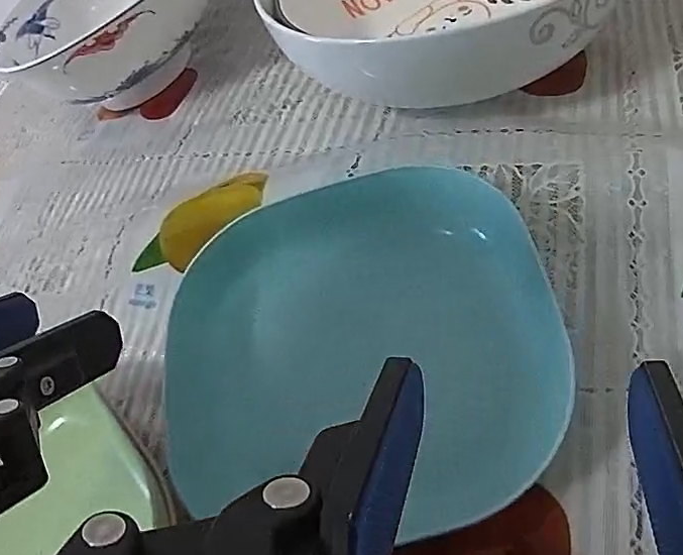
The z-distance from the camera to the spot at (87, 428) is 23.9 centimetres.
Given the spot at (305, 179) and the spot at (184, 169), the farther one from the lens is the spot at (184, 169).
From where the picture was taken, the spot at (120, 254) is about 31.0 centimetres away.
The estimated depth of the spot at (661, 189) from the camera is 22.3 centimetres.
